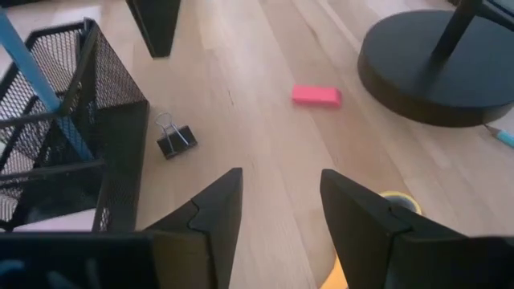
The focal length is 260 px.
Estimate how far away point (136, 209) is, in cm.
21.2
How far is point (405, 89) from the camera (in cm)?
23.4
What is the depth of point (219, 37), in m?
0.356
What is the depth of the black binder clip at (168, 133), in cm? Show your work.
True span ≈ 2.7 cm
Endpoints: (158, 139), (184, 126)
Apparent span = √((184 - 158)² + (139 - 126)²) = 29 px
Distance = focal length × true span / apparent span = 260 × 2.7 / 29 = 24.2 cm
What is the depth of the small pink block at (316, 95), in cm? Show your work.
True span ≈ 4.9 cm
Endpoints: (292, 94), (340, 97)
Apparent span = √((340 - 292)² + (97 - 94)²) = 48 px
Distance = focal length × true span / apparent span = 260 × 4.9 / 48 = 26.5 cm
